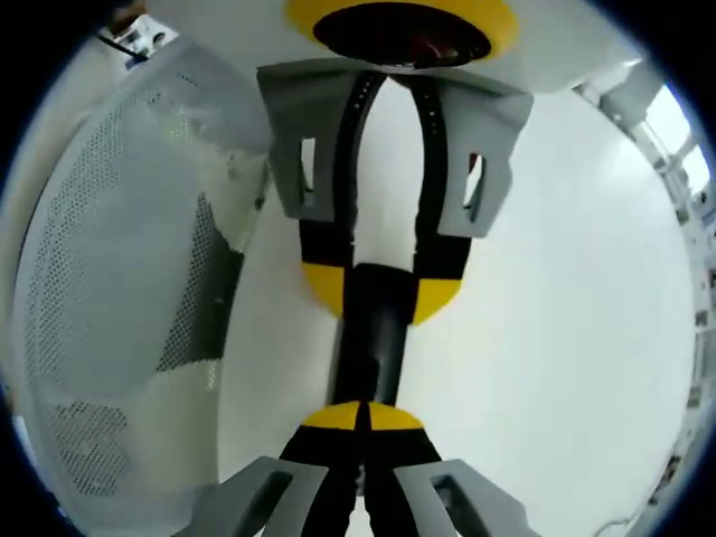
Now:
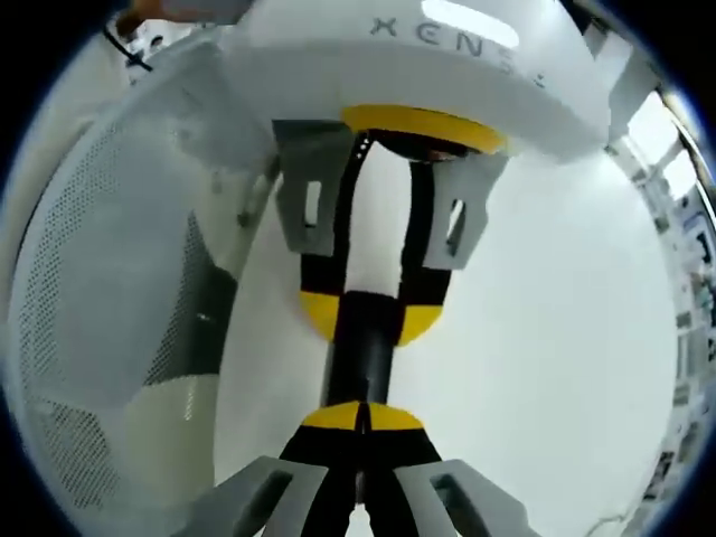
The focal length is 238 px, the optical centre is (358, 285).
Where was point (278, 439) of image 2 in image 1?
[282, 428]
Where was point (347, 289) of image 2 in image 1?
[356, 262]
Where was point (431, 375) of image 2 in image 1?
[446, 359]
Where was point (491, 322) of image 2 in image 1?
[511, 305]
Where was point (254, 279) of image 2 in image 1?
[263, 256]
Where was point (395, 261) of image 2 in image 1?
[409, 231]
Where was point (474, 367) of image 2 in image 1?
[493, 353]
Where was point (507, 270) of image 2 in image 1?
[528, 250]
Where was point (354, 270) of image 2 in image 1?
[363, 242]
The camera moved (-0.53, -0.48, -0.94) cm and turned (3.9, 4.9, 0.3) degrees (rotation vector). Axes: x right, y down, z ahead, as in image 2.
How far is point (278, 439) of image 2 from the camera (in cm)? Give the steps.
In image 1: (282, 428)
Lens distortion: too large to triangulate
Depth ≈ 13.5 cm
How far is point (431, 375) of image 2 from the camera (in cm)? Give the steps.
In image 1: (446, 359)
Lens distortion: too large to triangulate
Depth ≈ 15.6 cm
